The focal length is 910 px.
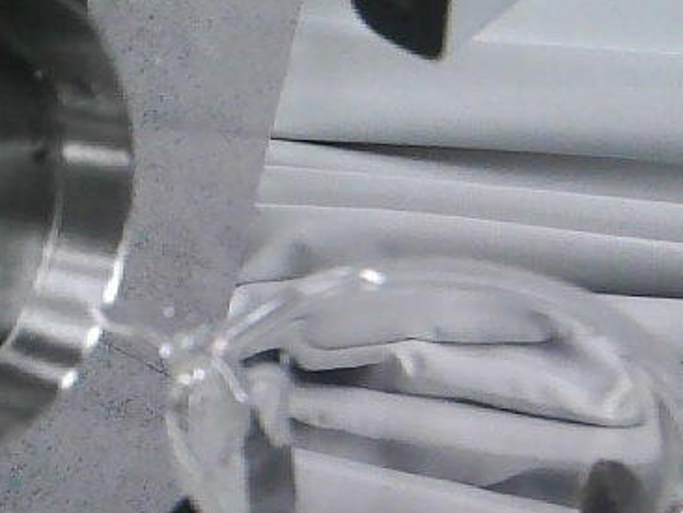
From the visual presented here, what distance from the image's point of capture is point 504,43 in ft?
2.303

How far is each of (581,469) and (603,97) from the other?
589 mm

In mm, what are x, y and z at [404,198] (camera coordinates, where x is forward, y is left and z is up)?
(675, -46, 43)

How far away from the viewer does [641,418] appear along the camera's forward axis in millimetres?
139

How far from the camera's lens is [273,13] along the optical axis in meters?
0.690

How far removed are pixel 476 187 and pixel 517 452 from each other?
555 millimetres

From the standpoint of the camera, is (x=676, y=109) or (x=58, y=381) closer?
(x=58, y=381)

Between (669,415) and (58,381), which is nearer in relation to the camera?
(58,381)

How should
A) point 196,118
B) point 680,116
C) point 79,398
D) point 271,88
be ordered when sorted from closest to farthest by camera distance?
1. point 79,398
2. point 196,118
3. point 680,116
4. point 271,88

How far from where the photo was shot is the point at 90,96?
0.377 feet

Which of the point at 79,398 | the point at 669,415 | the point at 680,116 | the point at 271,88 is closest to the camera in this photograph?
the point at 669,415

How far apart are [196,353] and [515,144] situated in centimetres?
61.4

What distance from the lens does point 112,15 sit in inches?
18.44

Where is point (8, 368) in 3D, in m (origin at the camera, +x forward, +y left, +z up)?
(0.109, 0.038, -0.013)

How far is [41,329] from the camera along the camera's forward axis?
0.369 feet

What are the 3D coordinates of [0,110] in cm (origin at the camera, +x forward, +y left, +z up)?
(10.7, 3.8, 1.6)

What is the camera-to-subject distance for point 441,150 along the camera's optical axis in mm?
707

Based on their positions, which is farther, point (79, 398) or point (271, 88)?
point (271, 88)

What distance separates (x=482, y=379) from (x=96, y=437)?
16.09 inches

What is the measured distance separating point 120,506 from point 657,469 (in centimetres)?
45.4

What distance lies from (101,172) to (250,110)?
56.1cm

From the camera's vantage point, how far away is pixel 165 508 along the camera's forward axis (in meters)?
0.613

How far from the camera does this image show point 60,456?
47.6cm
